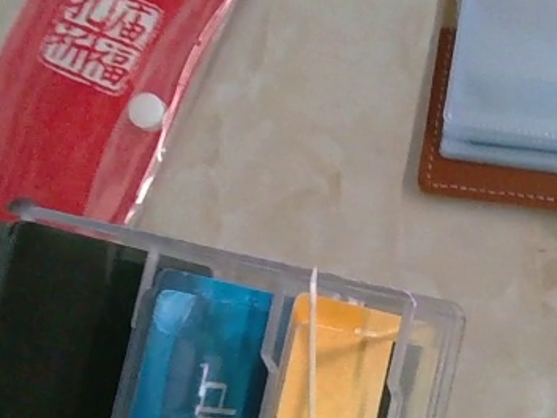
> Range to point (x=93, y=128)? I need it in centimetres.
22.2 centimetres
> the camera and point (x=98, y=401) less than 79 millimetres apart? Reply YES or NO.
NO
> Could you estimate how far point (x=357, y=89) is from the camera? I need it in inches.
8.5 inches
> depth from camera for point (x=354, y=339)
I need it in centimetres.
16.7 centimetres
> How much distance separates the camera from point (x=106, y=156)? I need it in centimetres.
21.8 centimetres
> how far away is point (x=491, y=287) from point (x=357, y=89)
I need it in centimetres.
8.1 centimetres
